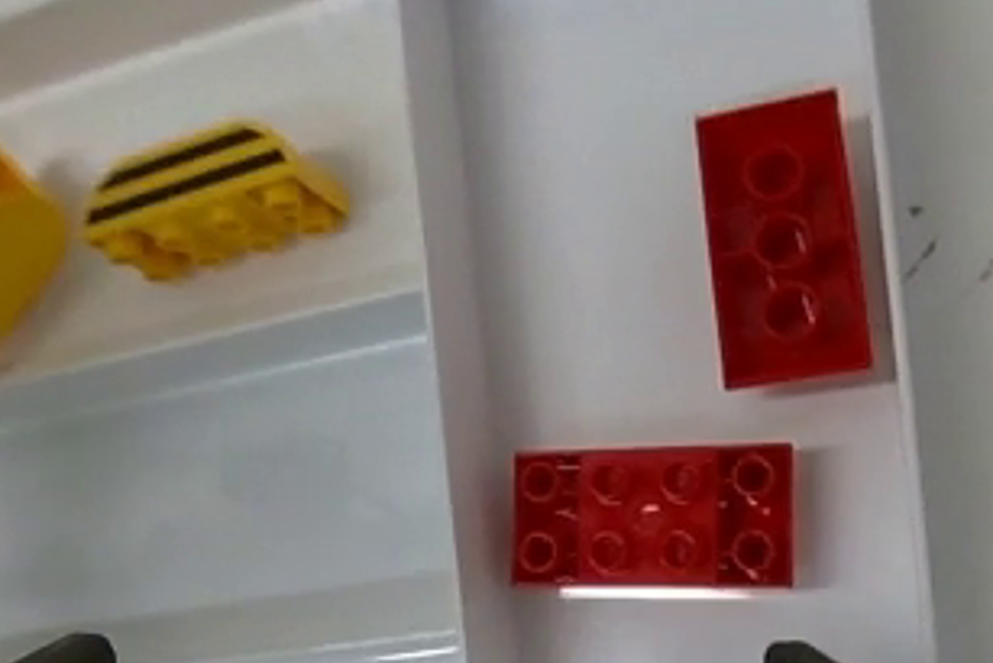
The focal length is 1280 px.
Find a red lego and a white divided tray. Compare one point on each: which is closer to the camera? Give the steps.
Red lego: at (771, 163), depth ≈ 28.0 cm
White divided tray: at (240, 470), depth ≈ 33.8 cm
Depths: 28.0 < 33.8
Closer to the camera: red lego
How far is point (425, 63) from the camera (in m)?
0.312
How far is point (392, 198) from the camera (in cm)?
33.2
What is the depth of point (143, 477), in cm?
34.8
